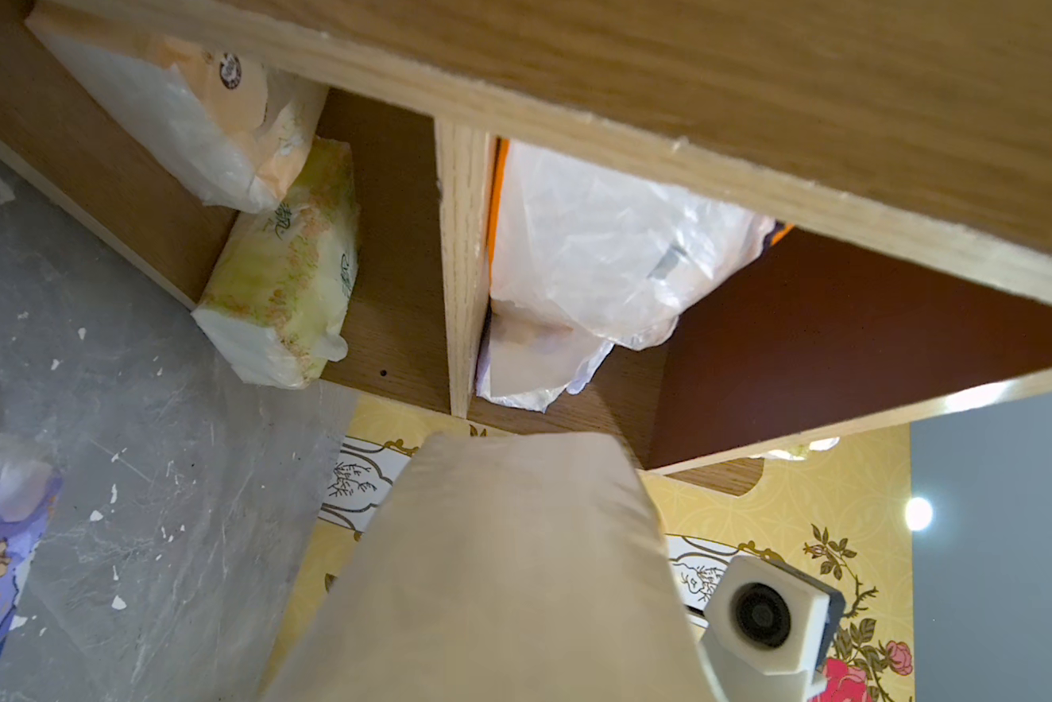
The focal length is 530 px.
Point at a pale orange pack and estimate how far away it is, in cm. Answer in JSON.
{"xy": [192, 105], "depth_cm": 17.9}
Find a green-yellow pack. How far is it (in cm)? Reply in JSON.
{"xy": [284, 278], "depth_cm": 28.6}
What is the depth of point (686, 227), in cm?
12.6
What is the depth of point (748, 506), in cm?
88.0
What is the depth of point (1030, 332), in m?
0.134
